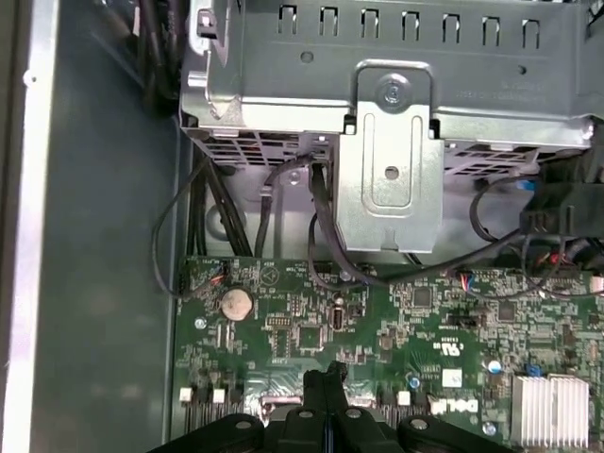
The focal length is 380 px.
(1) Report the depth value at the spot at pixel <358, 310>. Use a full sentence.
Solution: The spot at pixel <358, 310> has a depth from the camera of 24.8 cm.
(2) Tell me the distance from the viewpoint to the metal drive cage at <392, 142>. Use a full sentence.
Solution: Seen from the camera, the metal drive cage at <392, 142> lies at a depth of 17.0 cm.
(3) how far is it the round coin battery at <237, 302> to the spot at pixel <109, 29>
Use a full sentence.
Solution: The distance separating the round coin battery at <237, 302> and the spot at pixel <109, 29> is roughly 16.2 cm.
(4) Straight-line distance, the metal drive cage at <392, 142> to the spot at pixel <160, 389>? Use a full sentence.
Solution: The Euclidean distance from the metal drive cage at <392, 142> to the spot at pixel <160, 389> measures 19.9 cm.
